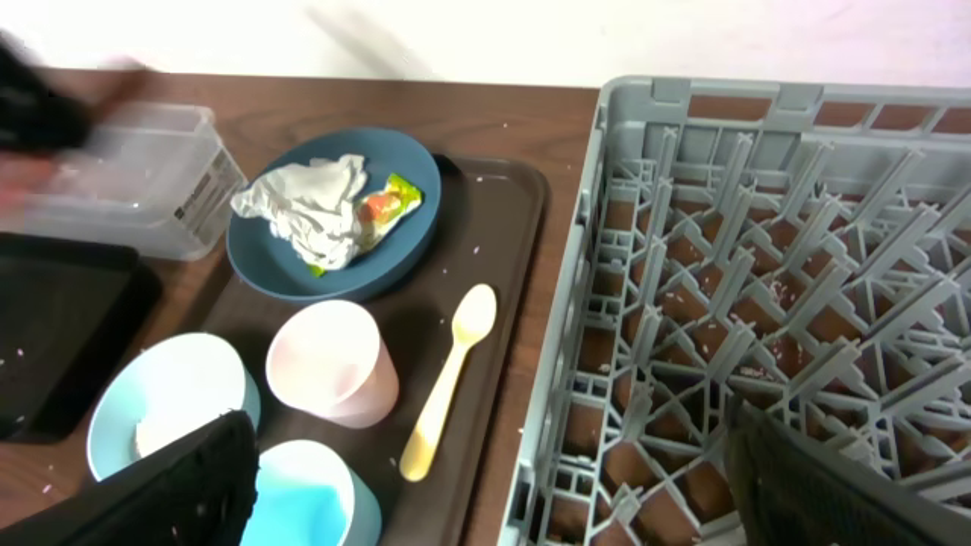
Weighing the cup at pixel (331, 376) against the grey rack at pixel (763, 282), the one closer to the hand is the cup.
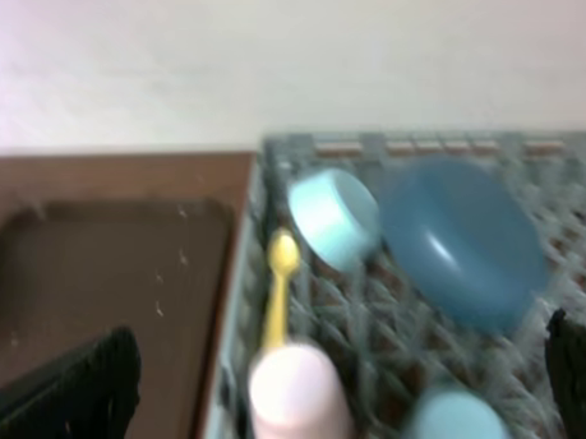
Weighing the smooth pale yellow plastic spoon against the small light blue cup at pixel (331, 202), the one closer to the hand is the small light blue cup.
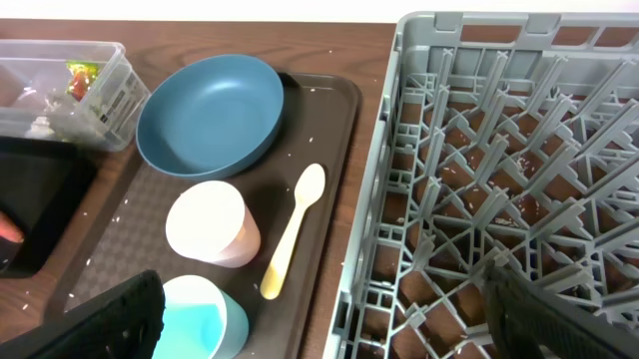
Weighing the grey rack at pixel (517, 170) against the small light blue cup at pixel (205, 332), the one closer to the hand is the small light blue cup.
